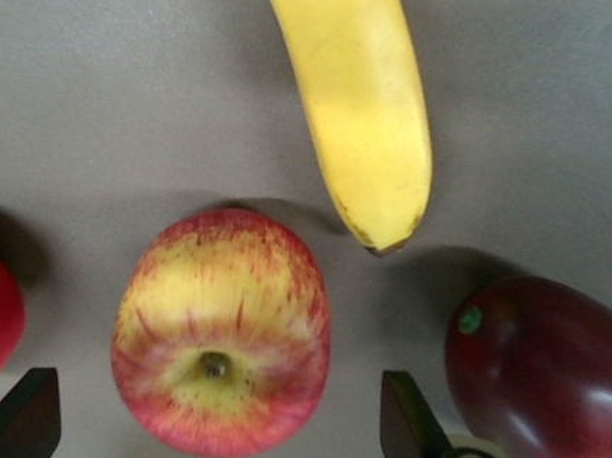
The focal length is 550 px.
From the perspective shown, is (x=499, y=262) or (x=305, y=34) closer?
(x=305, y=34)

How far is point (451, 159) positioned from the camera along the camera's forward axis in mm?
200

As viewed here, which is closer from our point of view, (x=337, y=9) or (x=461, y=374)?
(x=337, y=9)

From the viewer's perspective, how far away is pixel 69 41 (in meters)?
0.183

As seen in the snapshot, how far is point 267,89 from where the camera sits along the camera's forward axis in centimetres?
19.1

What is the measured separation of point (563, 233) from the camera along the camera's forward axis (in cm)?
21.0

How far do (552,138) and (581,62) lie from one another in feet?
0.088

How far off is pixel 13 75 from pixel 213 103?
7.5 centimetres

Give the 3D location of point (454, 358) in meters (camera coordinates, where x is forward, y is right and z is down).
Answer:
(0.192, 0.049, 0.043)

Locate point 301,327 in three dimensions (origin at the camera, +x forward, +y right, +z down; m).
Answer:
(0.157, -0.002, 0.028)

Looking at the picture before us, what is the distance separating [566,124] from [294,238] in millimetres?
103

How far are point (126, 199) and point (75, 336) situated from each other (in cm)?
6.8

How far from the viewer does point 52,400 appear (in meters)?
0.145

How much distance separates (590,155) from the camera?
0.200 m

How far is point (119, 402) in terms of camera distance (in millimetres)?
240

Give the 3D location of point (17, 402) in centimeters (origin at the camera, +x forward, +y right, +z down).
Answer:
(12.6, -6.8, 4.1)

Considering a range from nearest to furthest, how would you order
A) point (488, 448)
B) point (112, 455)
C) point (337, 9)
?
point (337, 9) → point (488, 448) → point (112, 455)

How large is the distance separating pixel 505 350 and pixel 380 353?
2.44 inches

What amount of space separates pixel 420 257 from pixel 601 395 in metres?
0.071

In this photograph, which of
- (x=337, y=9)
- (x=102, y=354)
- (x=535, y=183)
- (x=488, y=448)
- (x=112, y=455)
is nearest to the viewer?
(x=337, y=9)

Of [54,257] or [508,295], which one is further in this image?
[54,257]

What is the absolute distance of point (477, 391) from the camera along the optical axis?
18.4 centimetres

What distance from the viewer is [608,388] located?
6.73 inches
